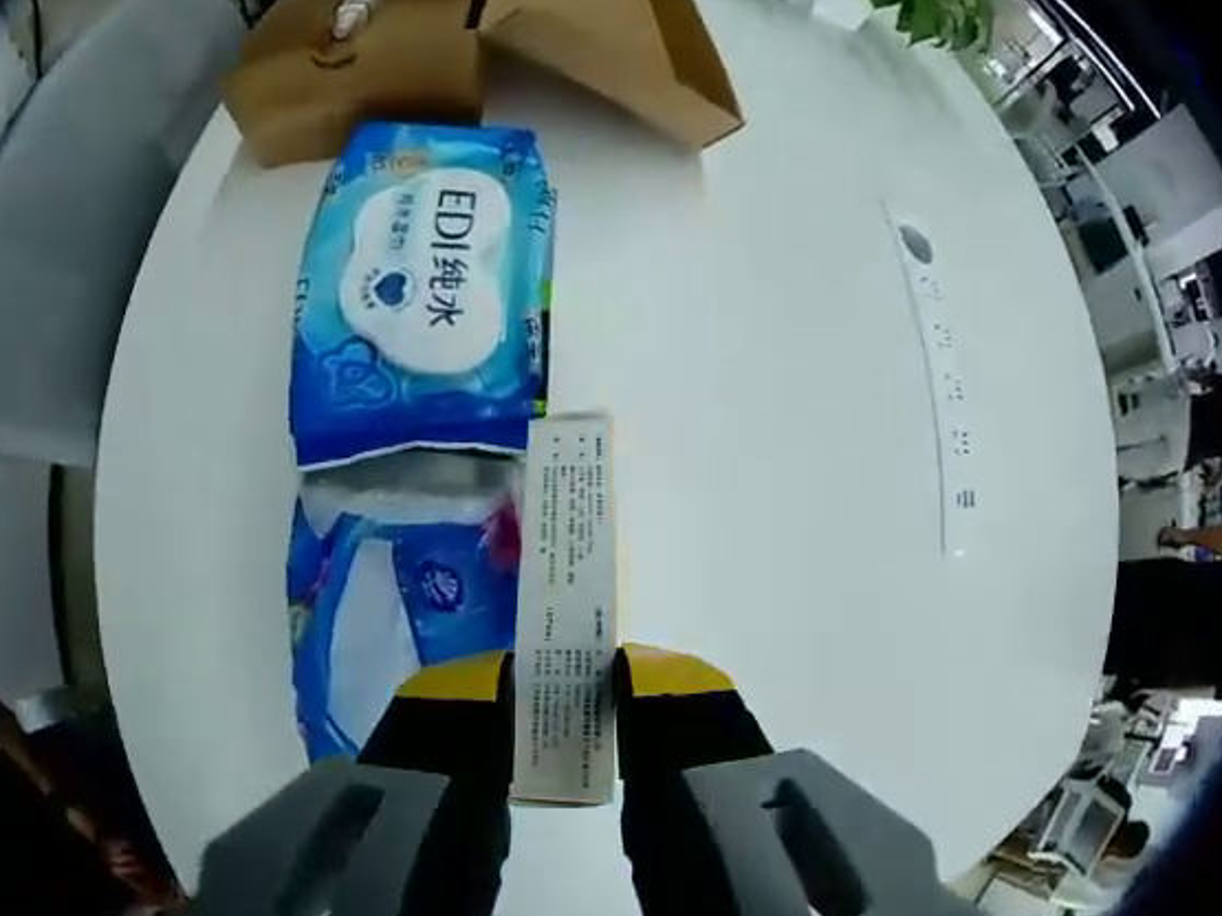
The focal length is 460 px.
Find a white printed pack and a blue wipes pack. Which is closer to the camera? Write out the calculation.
White printed pack: pixel (569, 589), depth ≈ 12.0 cm
Blue wipes pack: pixel (428, 289), depth ≈ 18.3 cm
Depths: 12.0 < 18.3
Closer to the camera: white printed pack
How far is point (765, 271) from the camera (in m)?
0.249
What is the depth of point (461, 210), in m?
0.193
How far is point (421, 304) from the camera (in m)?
0.181
